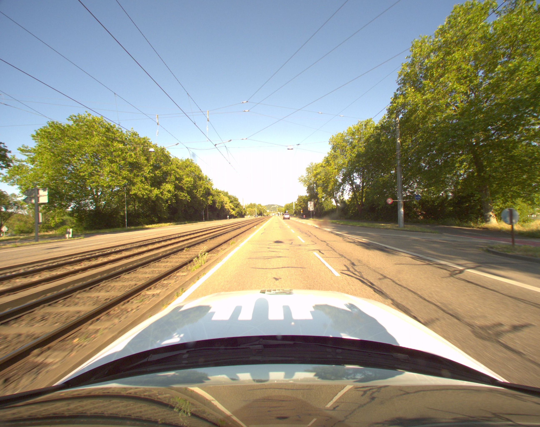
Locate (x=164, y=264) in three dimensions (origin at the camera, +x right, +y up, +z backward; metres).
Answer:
(-3.90, -1.82, -7.20)

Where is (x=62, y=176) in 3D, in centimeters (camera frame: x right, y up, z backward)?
(-2913, 493, -2784)

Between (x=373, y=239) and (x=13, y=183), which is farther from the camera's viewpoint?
(x=13, y=183)

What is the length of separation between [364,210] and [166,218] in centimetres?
4523

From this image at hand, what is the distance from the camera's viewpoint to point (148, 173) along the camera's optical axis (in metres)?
33.4

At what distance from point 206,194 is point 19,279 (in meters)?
64.7

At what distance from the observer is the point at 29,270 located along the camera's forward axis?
6.62 m

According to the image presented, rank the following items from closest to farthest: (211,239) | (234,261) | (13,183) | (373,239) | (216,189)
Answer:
(234,261)
(373,239)
(211,239)
(13,183)
(216,189)

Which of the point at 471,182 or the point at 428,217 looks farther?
the point at 428,217

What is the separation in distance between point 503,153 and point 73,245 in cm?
3093

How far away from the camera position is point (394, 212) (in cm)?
3023

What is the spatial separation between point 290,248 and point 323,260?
260cm

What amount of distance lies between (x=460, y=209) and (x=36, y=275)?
3341cm

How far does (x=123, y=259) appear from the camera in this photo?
7835 millimetres

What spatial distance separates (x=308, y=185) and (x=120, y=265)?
56.7 meters

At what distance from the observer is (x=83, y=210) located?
103 ft

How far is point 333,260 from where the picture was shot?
652cm

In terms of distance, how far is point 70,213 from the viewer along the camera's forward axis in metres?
34.4

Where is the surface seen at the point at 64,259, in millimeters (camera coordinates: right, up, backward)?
(-8203, -1803, -7917)

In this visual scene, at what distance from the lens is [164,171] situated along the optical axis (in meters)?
41.0

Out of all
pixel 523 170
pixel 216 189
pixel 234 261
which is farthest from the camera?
pixel 216 189

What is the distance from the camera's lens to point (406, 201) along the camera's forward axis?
84.8 feet
